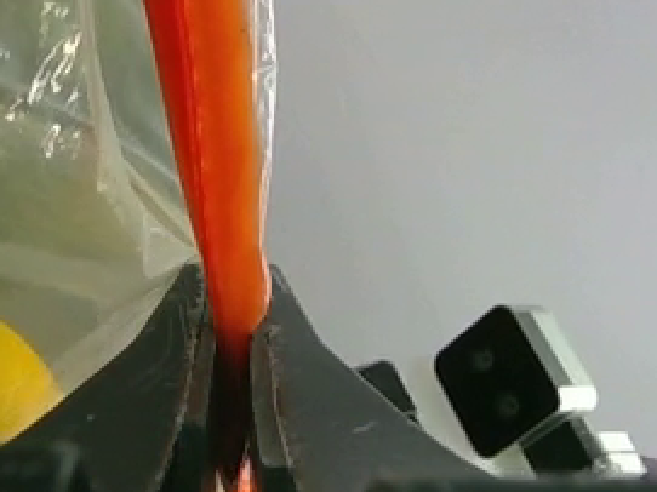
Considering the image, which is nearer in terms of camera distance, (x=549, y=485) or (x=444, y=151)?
(x=549, y=485)

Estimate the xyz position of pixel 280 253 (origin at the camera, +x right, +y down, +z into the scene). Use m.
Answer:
(-0.044, 0.005, 0.843)

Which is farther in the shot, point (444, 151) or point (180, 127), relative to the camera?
point (444, 151)

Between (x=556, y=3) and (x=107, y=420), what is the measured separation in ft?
2.584

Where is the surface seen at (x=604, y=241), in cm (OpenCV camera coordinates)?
(22.8, -0.6, 81.8)

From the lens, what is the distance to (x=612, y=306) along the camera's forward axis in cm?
82.0

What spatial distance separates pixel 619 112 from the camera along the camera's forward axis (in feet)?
2.660

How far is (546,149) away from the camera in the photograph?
0.818m

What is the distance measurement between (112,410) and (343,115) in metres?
0.757

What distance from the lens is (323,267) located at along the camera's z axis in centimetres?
84.0

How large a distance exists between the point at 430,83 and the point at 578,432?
538 millimetres

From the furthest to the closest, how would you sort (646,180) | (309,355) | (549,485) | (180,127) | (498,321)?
(646,180) → (498,321) → (309,355) → (180,127) → (549,485)

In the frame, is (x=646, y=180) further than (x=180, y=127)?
Yes

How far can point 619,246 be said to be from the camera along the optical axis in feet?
2.680

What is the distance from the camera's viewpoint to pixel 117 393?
9.2 centimetres

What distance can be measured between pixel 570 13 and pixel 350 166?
22.6cm

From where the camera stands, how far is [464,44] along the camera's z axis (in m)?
0.820

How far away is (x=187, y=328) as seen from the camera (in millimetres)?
113

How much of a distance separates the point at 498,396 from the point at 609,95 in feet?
1.752

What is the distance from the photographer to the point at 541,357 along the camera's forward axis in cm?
33.0

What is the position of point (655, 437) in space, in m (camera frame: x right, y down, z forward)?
(0.265, 0.155, 0.821)

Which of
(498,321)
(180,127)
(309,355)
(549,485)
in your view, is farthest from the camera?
(498,321)

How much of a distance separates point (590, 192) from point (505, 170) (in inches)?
2.79
